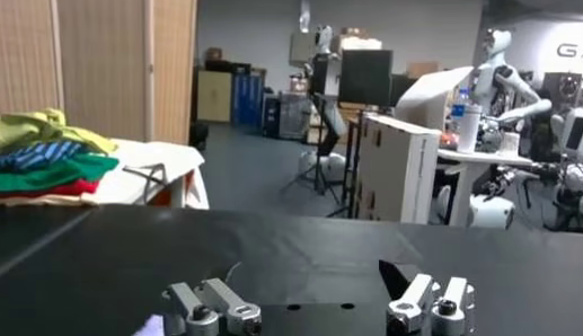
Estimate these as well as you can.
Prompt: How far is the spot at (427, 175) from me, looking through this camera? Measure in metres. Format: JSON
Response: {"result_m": 1.363}

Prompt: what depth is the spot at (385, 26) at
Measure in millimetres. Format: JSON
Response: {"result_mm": 6150}

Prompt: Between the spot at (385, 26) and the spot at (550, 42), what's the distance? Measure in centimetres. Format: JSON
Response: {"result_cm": 262.6}

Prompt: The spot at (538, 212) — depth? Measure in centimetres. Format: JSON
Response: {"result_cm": 337.6}

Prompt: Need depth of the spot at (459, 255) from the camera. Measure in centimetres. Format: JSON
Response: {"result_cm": 55.1}

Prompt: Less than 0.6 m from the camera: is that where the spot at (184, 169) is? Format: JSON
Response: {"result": false}

